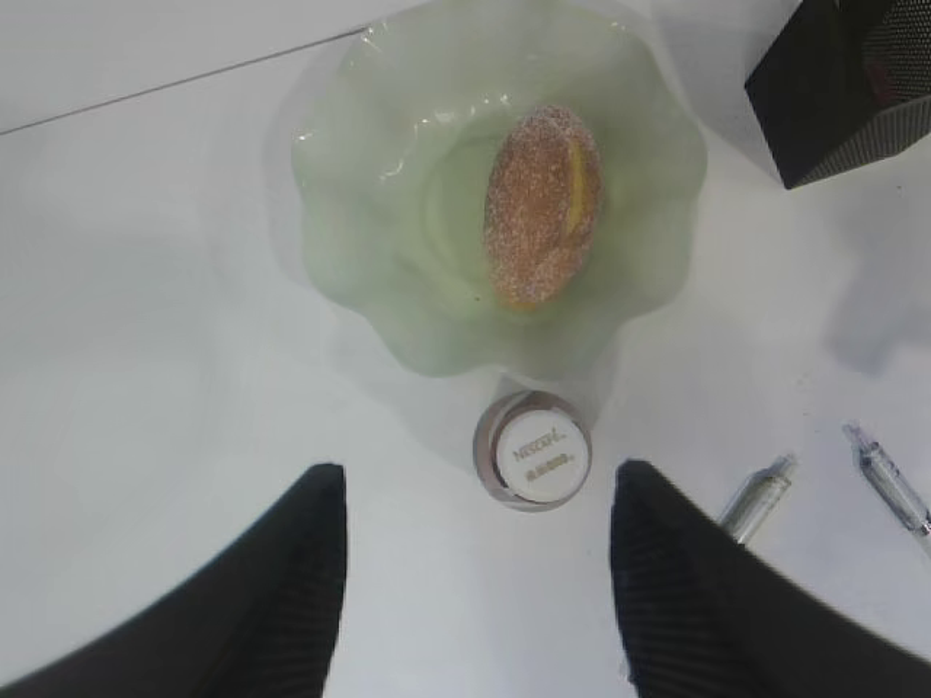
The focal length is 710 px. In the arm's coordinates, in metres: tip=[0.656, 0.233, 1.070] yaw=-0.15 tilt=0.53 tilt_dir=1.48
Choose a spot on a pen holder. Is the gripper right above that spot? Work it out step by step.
Pen holder: at (838, 90)
Going straight down, the gripper lands at: (487, 472)
Offset right in the image ≈ 0.168 m
Offset up in the image ≈ 0.179 m
Image right, in the arm's axes = (cos(yaw), sin(yaw)) = (cos(-0.15), sin(-0.15)) = (0.989, -0.149)
Image up, in the arm's axes = (-sin(yaw), cos(yaw)) = (0.149, 0.989)
Move = offset right · image right + offset up · image up = 0.168 · (0.989, -0.149) + 0.179 · (0.149, 0.989) = (0.193, 0.152) m
New position = tip + move = (0.656, 0.233) + (0.193, 0.152) = (0.849, 0.385) m
Length of the move = √(0.193² + 0.152²) = 0.246 m
Lined up (within 0.02 m)? 0.246 ≥ 0.02, so no
